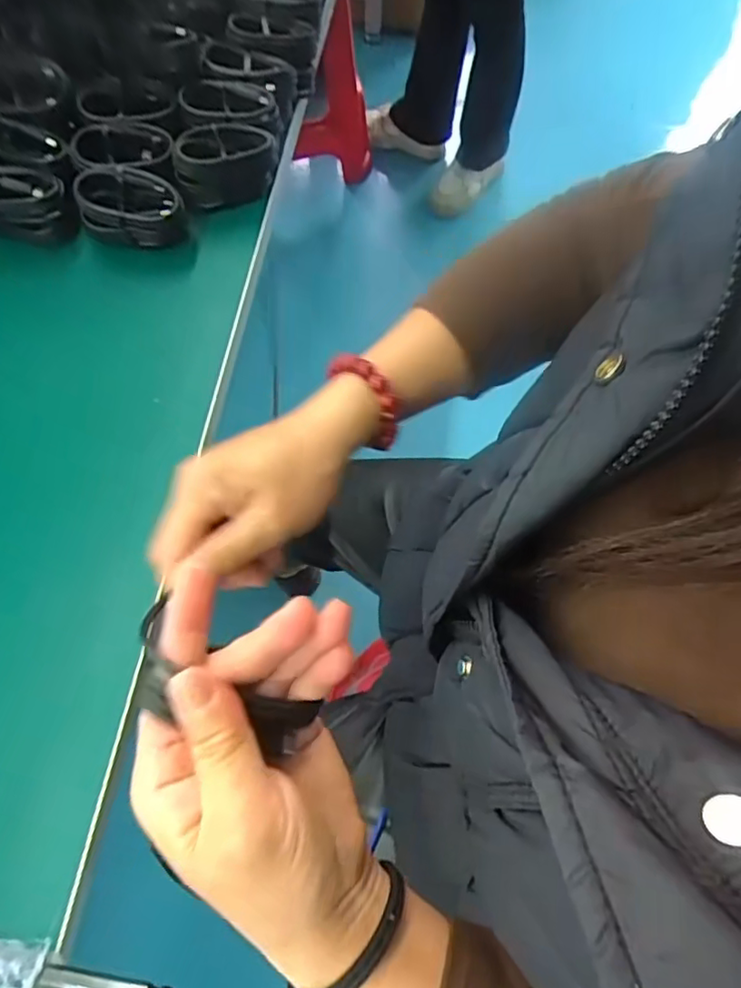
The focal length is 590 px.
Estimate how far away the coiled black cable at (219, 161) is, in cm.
44.5
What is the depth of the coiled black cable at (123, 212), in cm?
42.8
